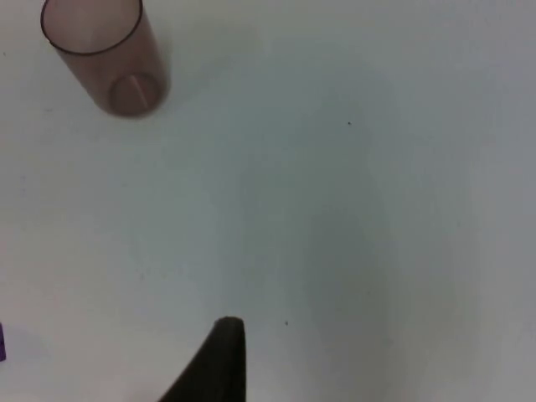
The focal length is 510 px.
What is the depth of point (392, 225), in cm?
39.0
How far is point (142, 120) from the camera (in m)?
0.432
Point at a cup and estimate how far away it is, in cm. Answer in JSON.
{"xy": [103, 38], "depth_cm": 39.4}
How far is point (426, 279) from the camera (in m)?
0.375
